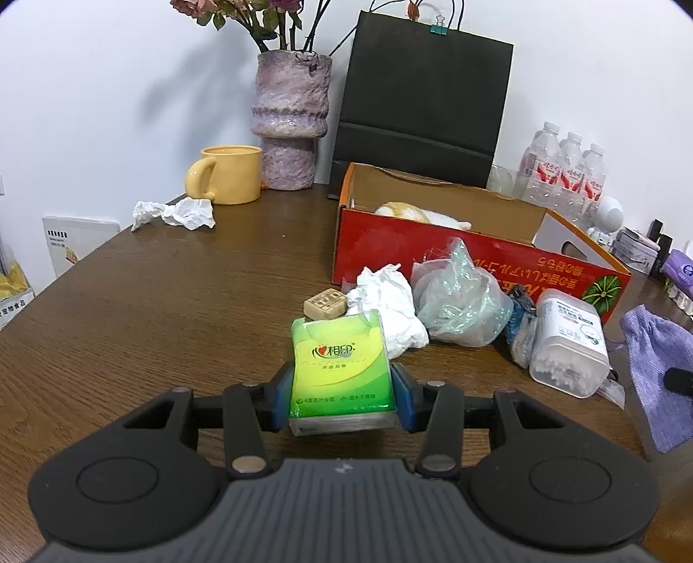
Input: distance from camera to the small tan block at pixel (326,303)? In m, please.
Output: From where the picture was taken, the small tan block at pixel (326,303) is about 0.24 m away.
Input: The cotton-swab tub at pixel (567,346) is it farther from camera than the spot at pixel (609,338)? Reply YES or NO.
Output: NO
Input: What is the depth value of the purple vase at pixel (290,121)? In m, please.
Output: The purple vase at pixel (290,121) lies at roughly 0.46 m from the camera.
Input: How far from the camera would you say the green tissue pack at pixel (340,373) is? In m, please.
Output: The distance from the camera to the green tissue pack at pixel (340,373) comes out to 0.14 m.
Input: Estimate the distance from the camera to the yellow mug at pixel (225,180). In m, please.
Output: From where the picture was taken, the yellow mug at pixel (225,180) is about 0.42 m away.
